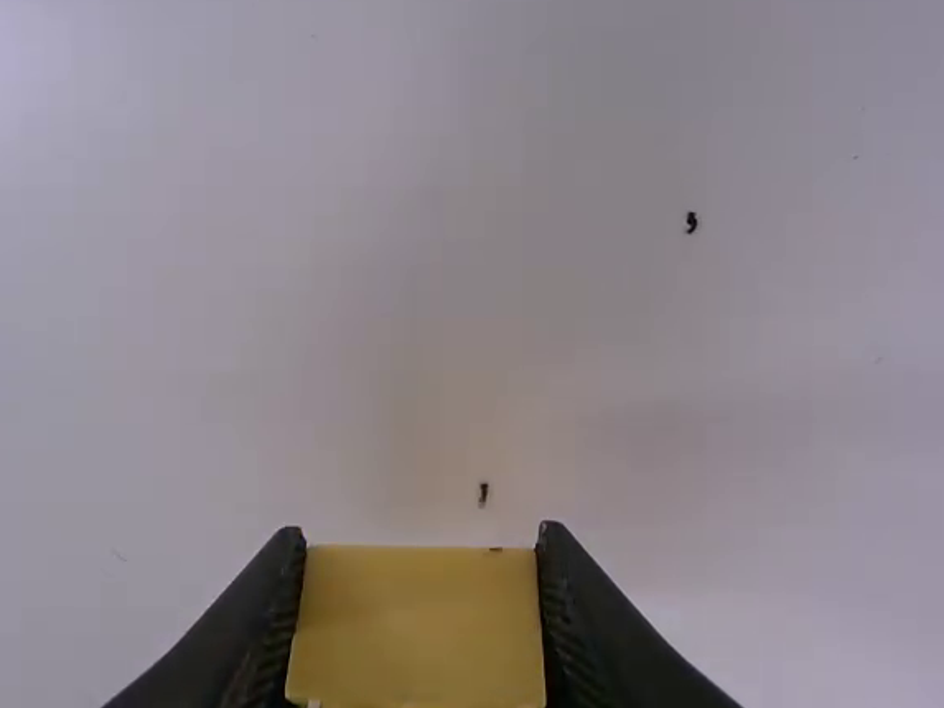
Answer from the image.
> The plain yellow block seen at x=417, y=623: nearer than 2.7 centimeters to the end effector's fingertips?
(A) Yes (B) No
A
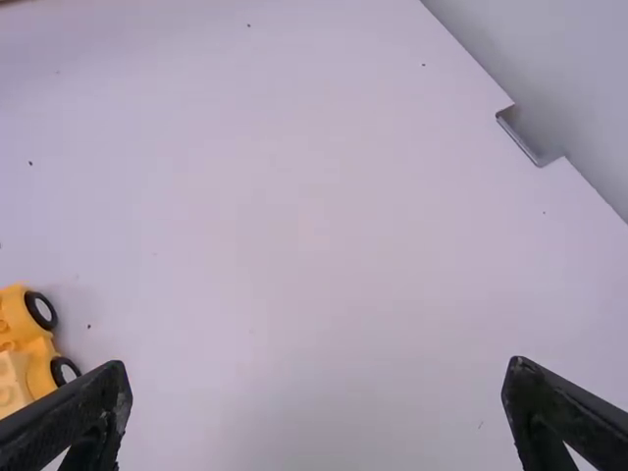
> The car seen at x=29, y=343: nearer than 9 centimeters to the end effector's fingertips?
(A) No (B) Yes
A
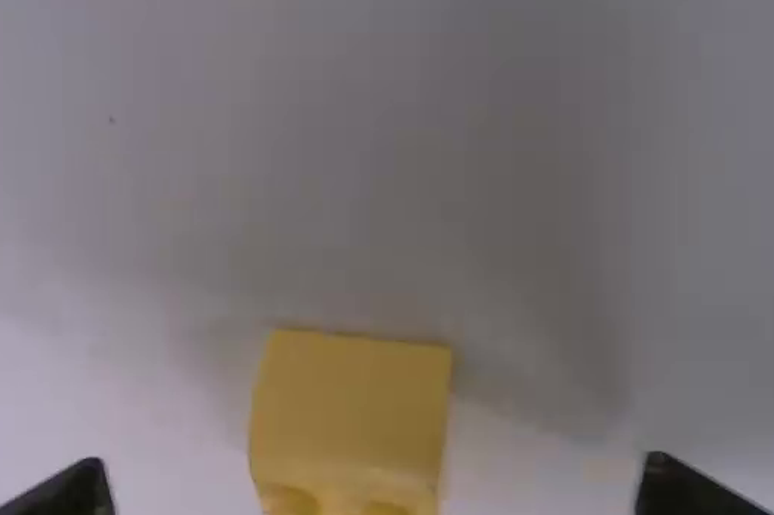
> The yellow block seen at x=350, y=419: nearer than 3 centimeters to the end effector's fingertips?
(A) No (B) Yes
B
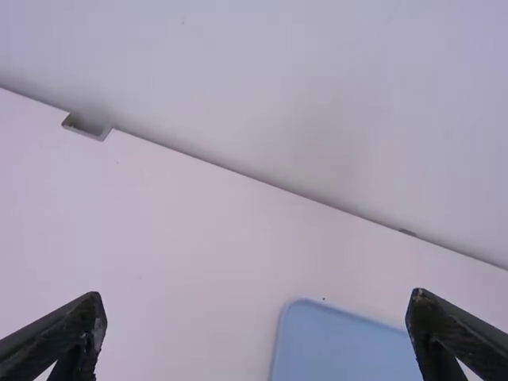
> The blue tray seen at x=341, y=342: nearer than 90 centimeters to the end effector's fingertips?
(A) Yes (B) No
A
